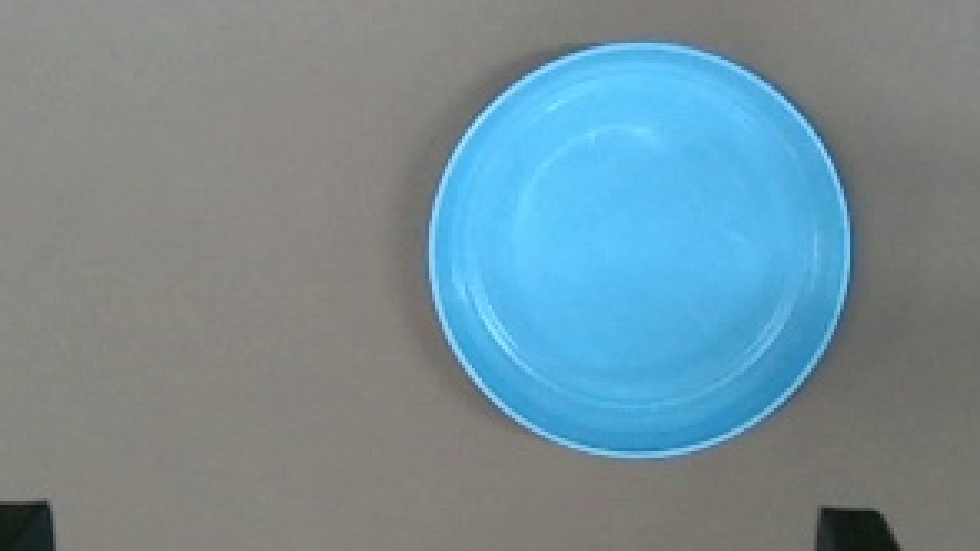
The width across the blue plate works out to 0.200 m.
